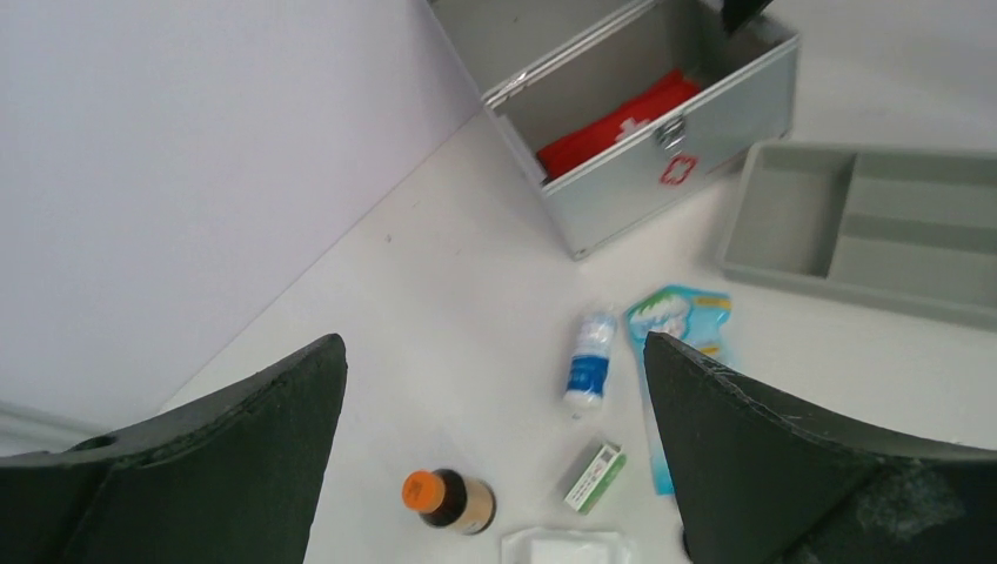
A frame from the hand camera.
Input: nearer the camera? the blue label seen at (x=590, y=367) or the orange cap seen at (x=423, y=488)
Output: It looks like the orange cap is nearer.
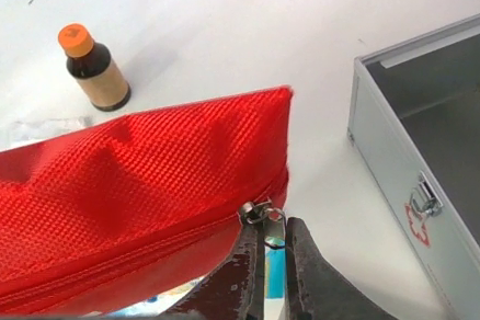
Input: nearer the camera? the orange cap seen at (x=76, y=41) or the red pouch seen at (x=67, y=226)
Output: It looks like the red pouch is nearer.
